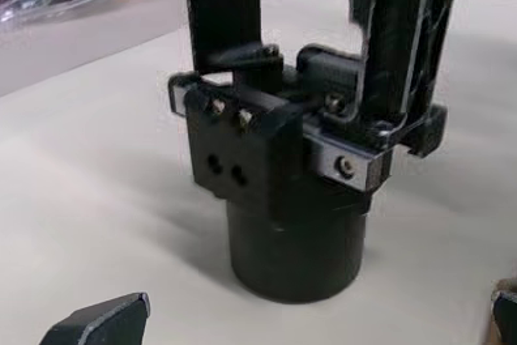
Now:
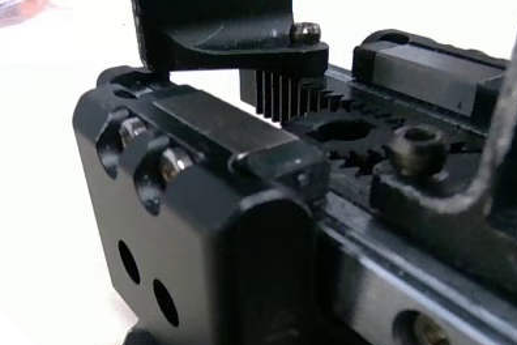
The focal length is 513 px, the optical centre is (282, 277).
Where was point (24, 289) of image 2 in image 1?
[125, 189]
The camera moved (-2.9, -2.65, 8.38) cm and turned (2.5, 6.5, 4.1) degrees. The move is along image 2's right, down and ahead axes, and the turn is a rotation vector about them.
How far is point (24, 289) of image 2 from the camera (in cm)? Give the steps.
In image 1: (125, 189)
Lens distortion: small
Without the rotation = (125, 189) rotated by (-2.5, -6.5, -4.1) degrees = (55, 223)
Parallax in y = 223 - 289 = -66 px
Pixels from centre = 223 - 277 = -54 px
Depth = (focal length * move down - pixels from centre * move ahead) / parallax = (513 * (-2.65) - (-54) * 8.38) / (-66) = (-1359.45 - (-452.52)) / (-66) = -906.93 / (-66) = 13.7 cm
